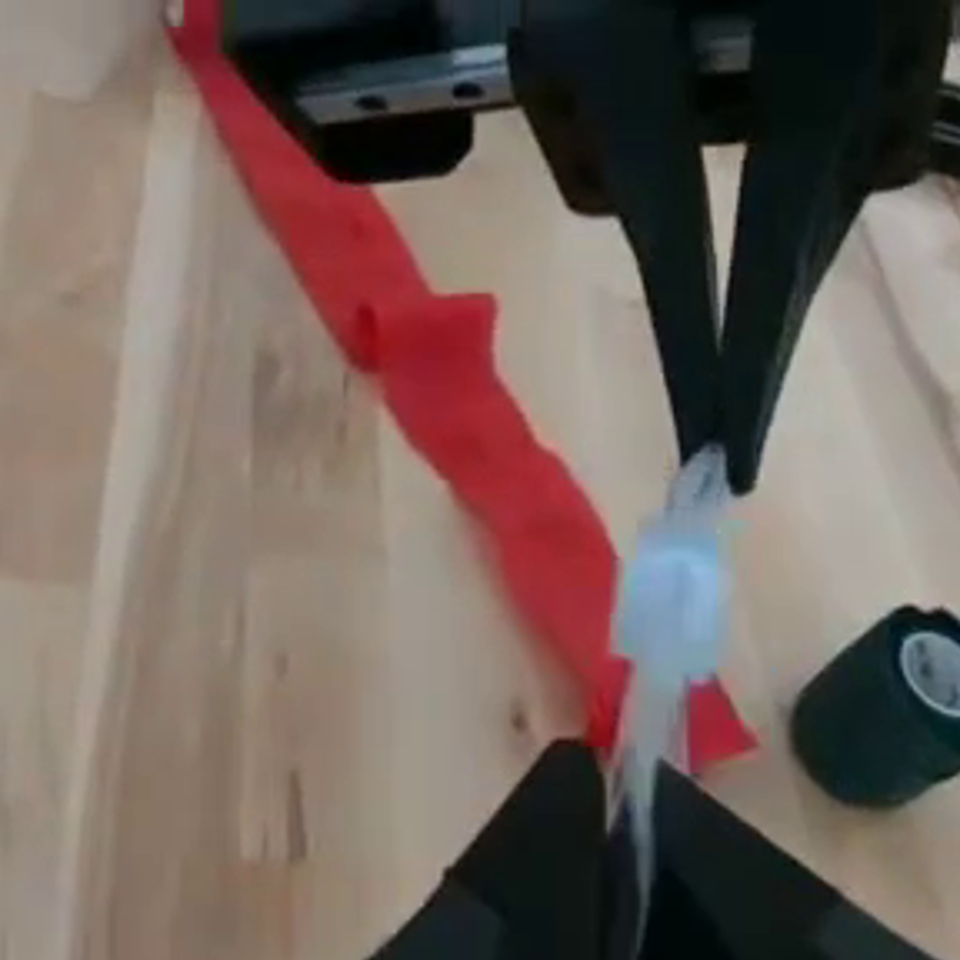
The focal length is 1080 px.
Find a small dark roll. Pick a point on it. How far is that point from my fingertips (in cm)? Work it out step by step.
Where the fingertips would meet: at (615, 789), depth ≈ 10.9 cm
Small dark roll: at (898, 708), depth ≈ 32.4 cm
Forward = object depth - fingertip depth = 32.4 - 10.9 = 21.5 cm
Right of the fingertips ≈ 10.6 cm
Down from the fingertips ≈ 1.2 cm
Total distance = sqrt(forward^2 + right^2 + down^2) = sqrt(21.5^2 + 10.6^2 + 1.2^2) = 24.0 cm
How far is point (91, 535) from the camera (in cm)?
31.7
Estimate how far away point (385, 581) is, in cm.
34.3
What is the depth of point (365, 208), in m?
0.43
